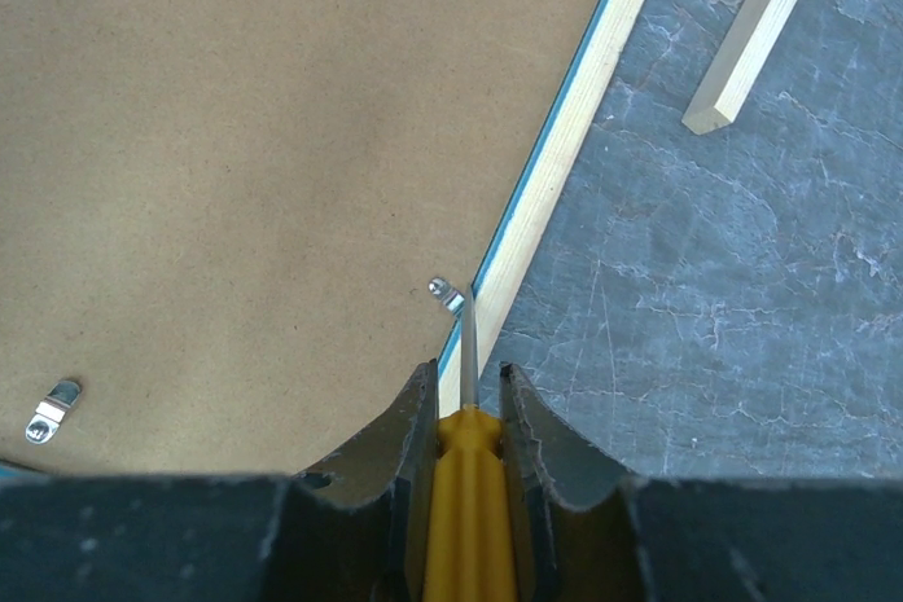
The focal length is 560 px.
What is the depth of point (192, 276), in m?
0.193
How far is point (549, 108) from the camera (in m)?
0.230
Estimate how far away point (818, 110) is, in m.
0.288
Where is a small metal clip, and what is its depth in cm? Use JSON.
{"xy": [58, 401], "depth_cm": 18.0}
